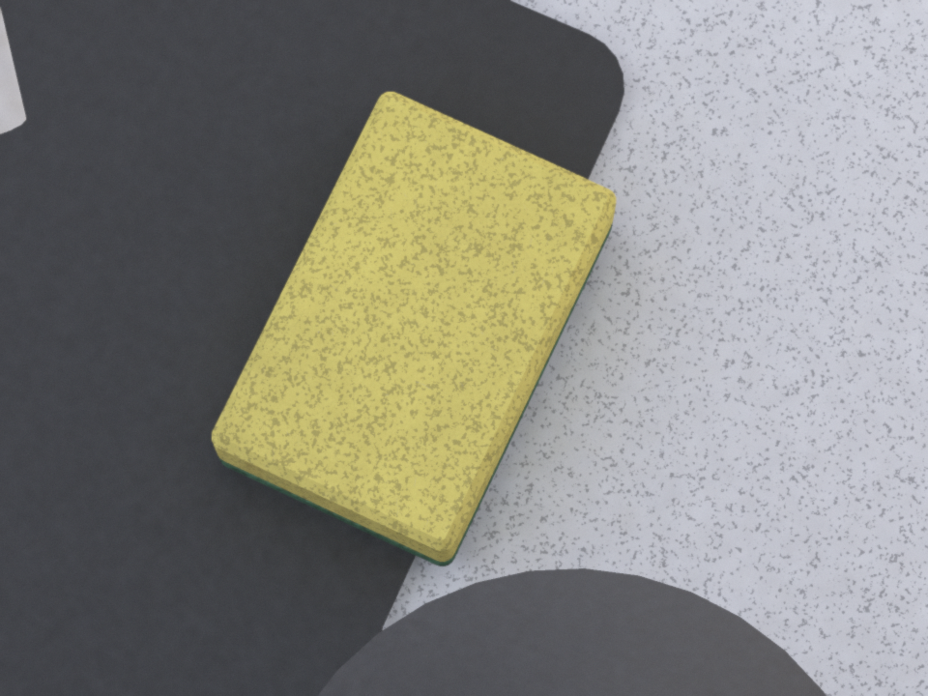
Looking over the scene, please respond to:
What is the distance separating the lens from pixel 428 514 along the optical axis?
2.102 ft

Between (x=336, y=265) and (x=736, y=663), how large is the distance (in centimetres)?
25.5

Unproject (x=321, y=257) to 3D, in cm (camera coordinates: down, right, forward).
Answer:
(-1.9, -3.0, 65.3)

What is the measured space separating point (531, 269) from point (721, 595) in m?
0.08

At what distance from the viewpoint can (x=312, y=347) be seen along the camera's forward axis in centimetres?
64.9

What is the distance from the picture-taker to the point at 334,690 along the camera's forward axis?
16.66 inches

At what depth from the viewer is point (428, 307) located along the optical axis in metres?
0.65

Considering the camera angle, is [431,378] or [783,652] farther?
[431,378]

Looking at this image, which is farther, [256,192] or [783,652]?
[256,192]

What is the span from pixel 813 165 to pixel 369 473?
0.412 ft

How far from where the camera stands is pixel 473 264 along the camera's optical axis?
65.3 cm

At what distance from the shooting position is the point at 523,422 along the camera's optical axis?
672 mm

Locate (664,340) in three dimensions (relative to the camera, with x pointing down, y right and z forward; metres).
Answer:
(-0.002, 0.044, 0.676)

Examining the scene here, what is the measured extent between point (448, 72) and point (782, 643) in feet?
0.48

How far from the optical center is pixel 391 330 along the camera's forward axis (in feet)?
2.13

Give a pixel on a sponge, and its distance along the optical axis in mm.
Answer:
(415, 328), 650 mm

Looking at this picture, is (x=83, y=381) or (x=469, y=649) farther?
(x=83, y=381)

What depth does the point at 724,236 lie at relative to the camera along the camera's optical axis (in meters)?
0.68
